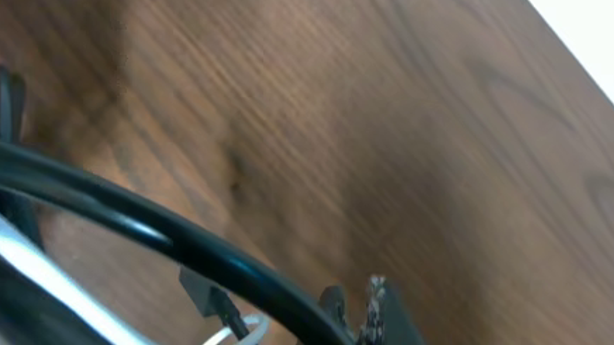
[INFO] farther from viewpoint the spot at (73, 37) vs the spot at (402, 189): spot at (402, 189)
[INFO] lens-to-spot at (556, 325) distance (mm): 304
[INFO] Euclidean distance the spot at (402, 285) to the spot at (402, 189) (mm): 59
